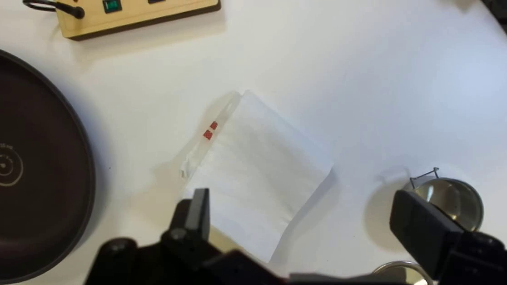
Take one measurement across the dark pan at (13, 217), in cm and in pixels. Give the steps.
Actual span ~ 28.7 cm
Edge pixels: (20, 59), (20, 282)
Span in pixels = 282 - 59 = 223 px
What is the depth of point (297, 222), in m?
0.47
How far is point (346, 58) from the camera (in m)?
0.42
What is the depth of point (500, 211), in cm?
45.2
